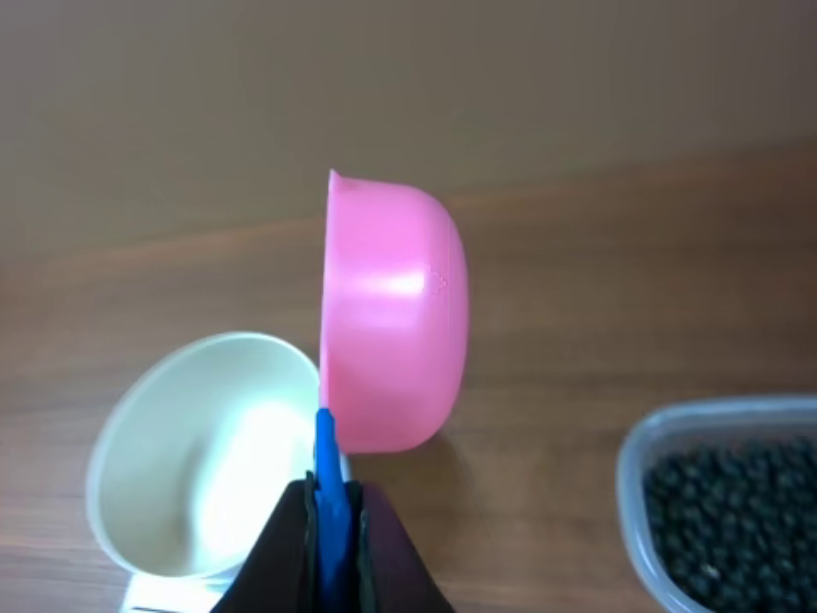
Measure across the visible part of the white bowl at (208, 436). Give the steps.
Real span ≈ 16.7 cm
Edges: (119, 564), (285, 342)
Span in pixels = √((285 − 119)² + (564 − 342)²) = 277 px
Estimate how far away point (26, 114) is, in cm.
57.4
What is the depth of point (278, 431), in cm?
41.0
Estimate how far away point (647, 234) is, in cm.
46.8
